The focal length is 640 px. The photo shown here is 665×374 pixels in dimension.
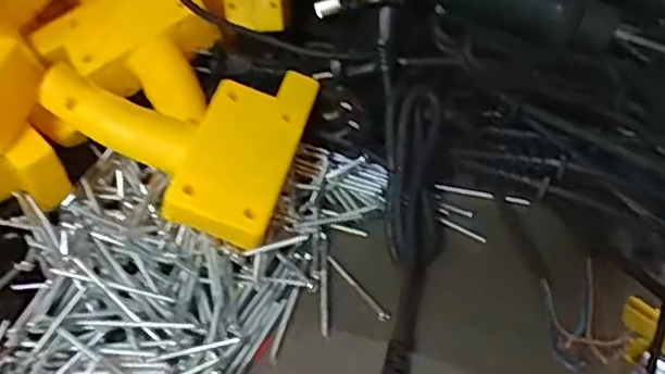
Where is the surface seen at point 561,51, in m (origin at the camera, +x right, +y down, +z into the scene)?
(0.143, -0.084, 0.399)

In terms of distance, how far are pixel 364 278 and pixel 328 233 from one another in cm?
4.2

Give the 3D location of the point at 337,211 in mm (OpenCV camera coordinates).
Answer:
(3, 16, 415)

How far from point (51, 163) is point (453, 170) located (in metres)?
0.253

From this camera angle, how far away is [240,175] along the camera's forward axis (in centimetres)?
37.8

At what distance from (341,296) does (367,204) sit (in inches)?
2.86

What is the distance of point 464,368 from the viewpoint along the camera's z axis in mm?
335

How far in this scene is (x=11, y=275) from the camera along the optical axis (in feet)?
1.208

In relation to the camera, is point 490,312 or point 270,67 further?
point 270,67

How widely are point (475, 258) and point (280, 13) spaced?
0.753 feet

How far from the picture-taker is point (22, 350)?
1.102ft

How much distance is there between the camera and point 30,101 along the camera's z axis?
1.278 ft

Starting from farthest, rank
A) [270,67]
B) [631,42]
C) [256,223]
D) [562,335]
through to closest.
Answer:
[270,67]
[631,42]
[256,223]
[562,335]

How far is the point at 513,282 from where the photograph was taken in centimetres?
37.0

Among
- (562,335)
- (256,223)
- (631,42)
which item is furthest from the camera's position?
(631,42)

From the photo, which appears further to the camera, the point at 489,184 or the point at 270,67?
the point at 270,67

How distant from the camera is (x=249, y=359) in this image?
0.340m

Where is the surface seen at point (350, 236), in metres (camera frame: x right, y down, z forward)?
(0.011, 0.031, 0.402)

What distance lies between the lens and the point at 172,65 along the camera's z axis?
439 millimetres

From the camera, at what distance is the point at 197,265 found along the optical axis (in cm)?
37.4

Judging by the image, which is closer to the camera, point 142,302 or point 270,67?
point 142,302

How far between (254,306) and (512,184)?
17.7 centimetres

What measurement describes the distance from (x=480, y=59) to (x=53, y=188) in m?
0.276
